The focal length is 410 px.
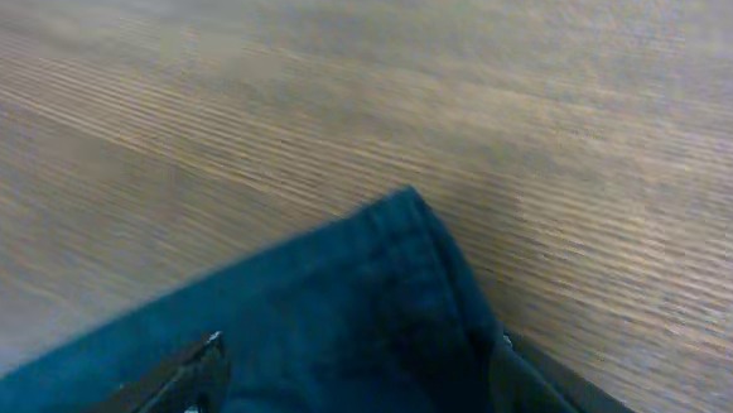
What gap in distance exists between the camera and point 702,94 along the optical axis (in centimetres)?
12.5

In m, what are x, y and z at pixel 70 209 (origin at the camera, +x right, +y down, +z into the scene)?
(-0.123, 0.001, 0.166)

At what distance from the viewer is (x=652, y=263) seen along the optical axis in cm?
11.3

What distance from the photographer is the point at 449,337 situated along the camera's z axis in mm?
118

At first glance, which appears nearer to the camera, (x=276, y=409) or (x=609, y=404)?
(x=609, y=404)

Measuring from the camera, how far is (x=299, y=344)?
0.418 feet

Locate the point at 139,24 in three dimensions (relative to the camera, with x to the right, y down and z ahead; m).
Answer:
(-0.110, -0.088, 0.193)

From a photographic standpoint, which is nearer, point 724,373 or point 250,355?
point 724,373

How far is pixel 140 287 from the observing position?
14.7 centimetres

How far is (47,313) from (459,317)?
153 mm

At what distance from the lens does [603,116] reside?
0.13m

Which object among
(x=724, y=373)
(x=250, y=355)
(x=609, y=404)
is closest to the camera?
(x=609, y=404)

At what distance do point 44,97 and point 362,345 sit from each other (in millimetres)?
193

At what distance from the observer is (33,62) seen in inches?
7.98

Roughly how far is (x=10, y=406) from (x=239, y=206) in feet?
0.35

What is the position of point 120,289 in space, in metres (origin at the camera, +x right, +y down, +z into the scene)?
(-0.091, 0.031, 0.149)

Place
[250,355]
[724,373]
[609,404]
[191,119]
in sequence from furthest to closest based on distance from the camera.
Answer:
[191,119], [250,355], [724,373], [609,404]

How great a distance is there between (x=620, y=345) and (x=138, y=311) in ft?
0.50

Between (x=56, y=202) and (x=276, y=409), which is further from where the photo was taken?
(x=56, y=202)

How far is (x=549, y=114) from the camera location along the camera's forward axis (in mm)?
133

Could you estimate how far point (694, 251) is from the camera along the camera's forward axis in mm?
112

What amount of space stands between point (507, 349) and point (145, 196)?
5.59 inches

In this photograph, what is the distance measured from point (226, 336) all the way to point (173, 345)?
20 mm
